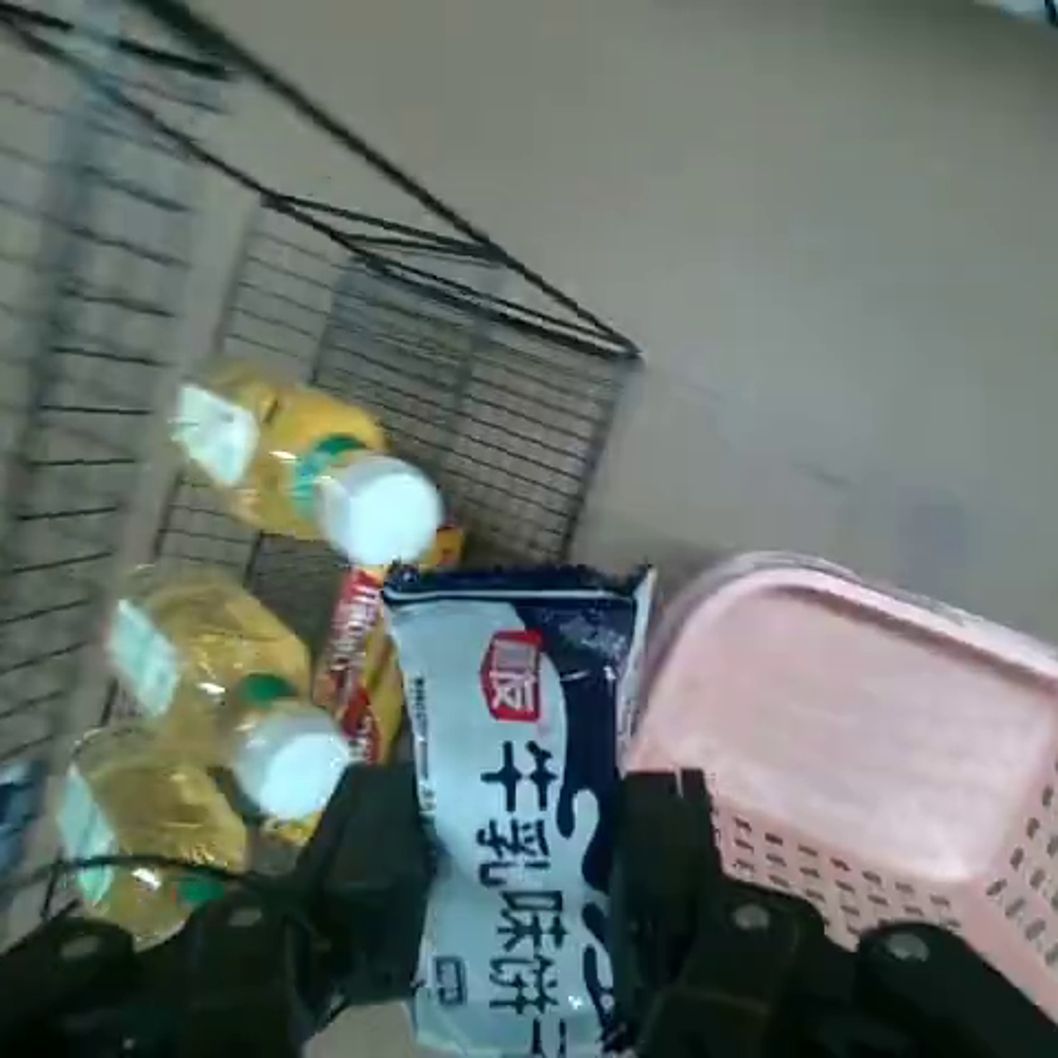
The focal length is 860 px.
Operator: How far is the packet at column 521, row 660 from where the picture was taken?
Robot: 11.6 centimetres.
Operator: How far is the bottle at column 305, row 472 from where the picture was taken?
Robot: 32.2 centimetres.
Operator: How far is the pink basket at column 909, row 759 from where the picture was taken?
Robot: 55.0 centimetres.
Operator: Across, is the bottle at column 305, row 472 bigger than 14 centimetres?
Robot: No.
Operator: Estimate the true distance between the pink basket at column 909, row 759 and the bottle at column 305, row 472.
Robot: 42.4 centimetres.
